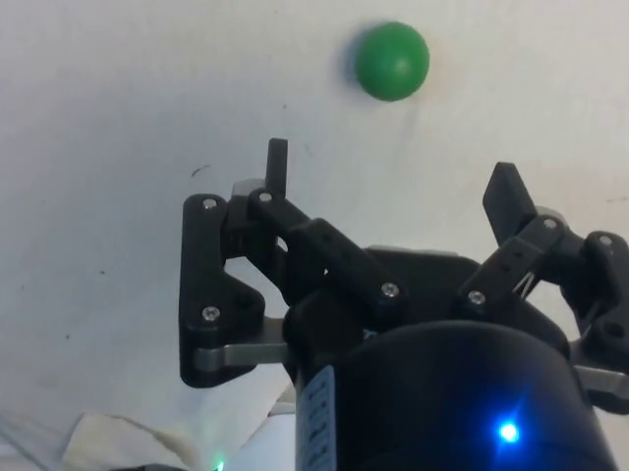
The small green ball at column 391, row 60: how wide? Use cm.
4.1
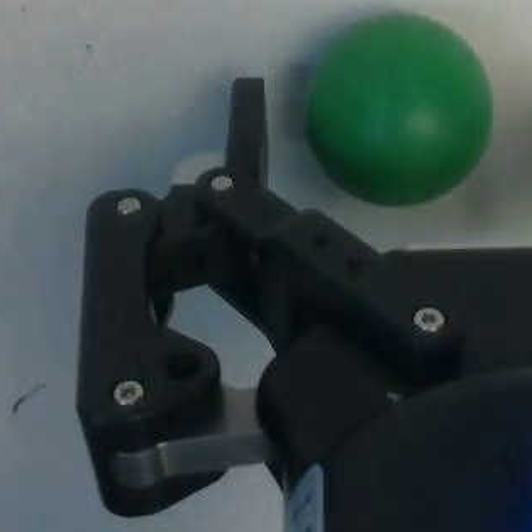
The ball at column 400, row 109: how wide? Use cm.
4.1
